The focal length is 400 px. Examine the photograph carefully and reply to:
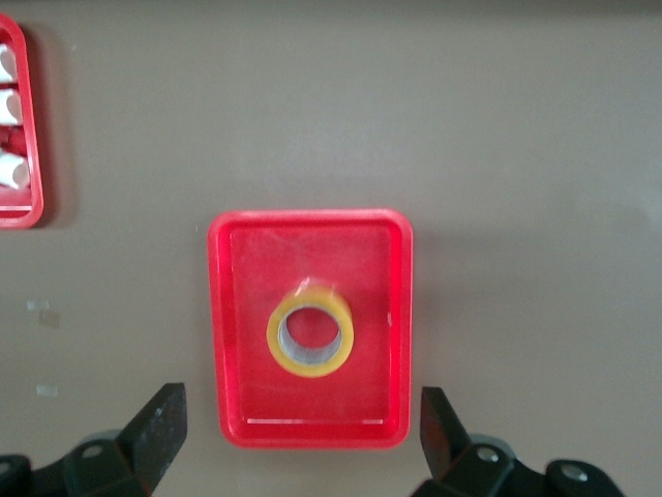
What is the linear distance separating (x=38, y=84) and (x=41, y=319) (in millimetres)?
325

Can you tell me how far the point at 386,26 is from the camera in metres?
0.50

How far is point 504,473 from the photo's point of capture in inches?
3.87

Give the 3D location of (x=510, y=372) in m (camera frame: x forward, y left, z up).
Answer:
(0.563, -0.250, -0.173)

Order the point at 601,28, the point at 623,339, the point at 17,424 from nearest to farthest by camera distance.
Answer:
1. the point at 601,28
2. the point at 623,339
3. the point at 17,424

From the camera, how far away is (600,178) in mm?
520

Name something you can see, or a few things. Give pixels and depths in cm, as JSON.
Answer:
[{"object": "tray", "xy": [310, 427], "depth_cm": 57.7}, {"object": "tape", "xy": [310, 333], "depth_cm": 56.5}]

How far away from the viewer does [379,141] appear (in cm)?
52.2

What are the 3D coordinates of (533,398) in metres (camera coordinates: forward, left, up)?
(0.568, -0.285, -0.212)

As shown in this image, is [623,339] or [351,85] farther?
[623,339]

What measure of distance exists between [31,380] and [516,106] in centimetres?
78.6

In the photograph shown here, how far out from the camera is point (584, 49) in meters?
0.50

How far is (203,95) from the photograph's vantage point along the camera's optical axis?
0.52 meters

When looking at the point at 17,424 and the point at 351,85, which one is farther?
the point at 17,424

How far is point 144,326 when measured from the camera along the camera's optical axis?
571 mm

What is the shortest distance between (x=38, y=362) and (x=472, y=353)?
2.069 feet

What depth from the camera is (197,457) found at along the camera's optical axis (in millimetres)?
600

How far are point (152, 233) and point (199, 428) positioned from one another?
0.29 metres
